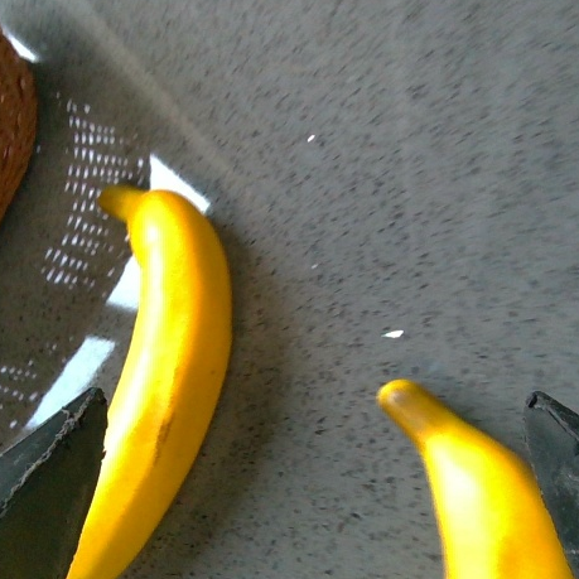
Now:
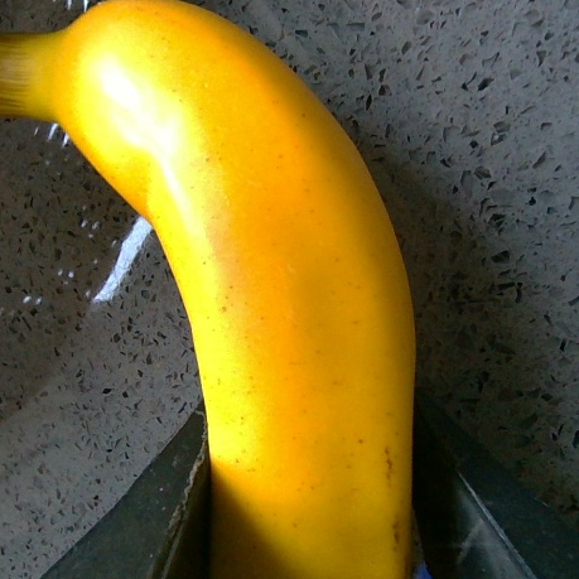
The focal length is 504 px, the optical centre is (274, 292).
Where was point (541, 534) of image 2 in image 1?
on the gripper
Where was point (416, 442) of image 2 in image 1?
on the gripper
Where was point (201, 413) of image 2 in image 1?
on the gripper
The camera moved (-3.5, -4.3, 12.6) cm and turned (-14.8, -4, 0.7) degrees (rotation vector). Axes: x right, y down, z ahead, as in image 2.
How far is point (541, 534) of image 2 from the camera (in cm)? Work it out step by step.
Same point in image 1: it moves with the camera, so can't triangulate
Depth by eye ≈ 6.3 cm
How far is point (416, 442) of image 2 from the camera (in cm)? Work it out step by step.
Same point in image 1: it moves with the camera, so can't triangulate
Depth by eye ≈ 8.8 cm
